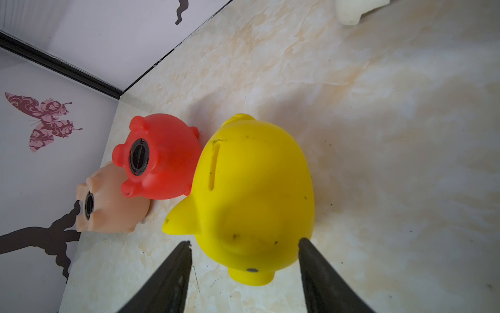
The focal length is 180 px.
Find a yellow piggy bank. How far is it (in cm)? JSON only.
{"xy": [247, 209], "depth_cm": 10.0}
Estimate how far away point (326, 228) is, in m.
0.160
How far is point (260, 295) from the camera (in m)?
0.180
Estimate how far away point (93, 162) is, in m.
0.661
